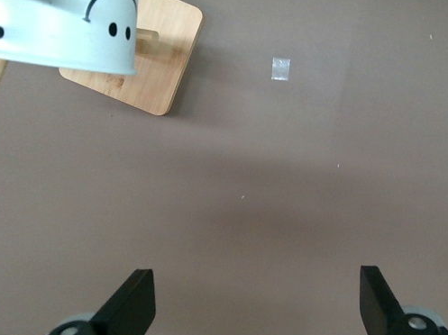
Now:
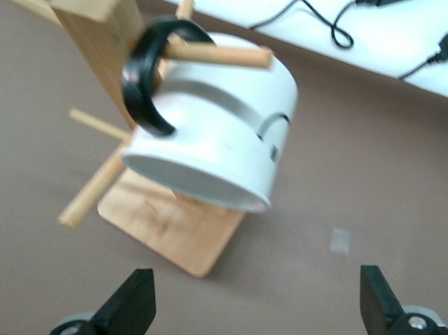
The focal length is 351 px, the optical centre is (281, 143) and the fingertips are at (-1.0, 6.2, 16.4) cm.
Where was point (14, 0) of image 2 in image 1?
out of view
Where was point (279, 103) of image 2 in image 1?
out of view
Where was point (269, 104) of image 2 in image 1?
out of view
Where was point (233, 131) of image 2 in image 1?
[57, 22]
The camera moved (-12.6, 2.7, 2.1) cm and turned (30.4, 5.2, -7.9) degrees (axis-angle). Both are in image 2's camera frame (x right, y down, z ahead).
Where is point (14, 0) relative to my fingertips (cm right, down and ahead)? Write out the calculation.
In image 1: out of view, so can't triangulate
Depth ≈ 19.1 cm
Right of the camera ≈ -14.7 cm
Down from the camera ≈ -7.9 cm
Offset = (right, down, depth) − fingertips = (-14.7, -7.9, 19.1) − (-1.0, 6.2, 16.4) = (-13.7, -14.1, 2.7) cm
If I closed now, would that point be between the fingertips? no
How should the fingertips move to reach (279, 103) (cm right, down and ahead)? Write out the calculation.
In image 1: out of view, so can't triangulate
Depth ≈ 21.5 cm
Right of the camera = (x − centre x) × depth / focal length = (279 − 281) × 21.5 / 351 = -0.1 cm
Down from the camera = (y − centre y) × depth / focal length = (103 − 143) × 21.5 / 351 = -2.5 cm
Offset = (right, down, depth) − fingertips = (-0.1, -2.5, 21.5) − (-1.0, 6.2, 16.4) = (0.9, -8.7, 5.1) cm
If I closed now, would that point be between the fingertips? no
